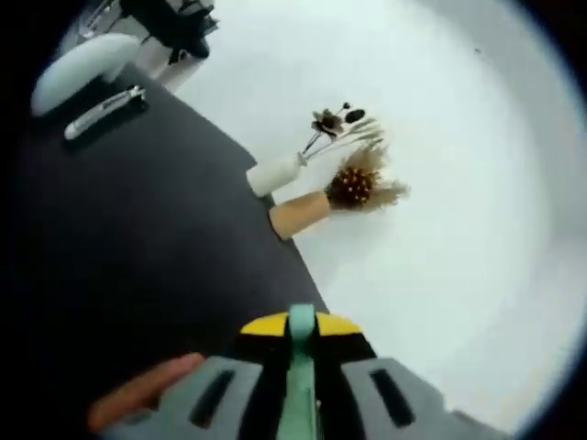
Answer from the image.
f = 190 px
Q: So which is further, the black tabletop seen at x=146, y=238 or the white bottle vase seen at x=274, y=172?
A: The white bottle vase
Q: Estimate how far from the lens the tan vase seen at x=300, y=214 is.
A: 431mm
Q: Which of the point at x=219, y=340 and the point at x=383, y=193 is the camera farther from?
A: The point at x=383, y=193
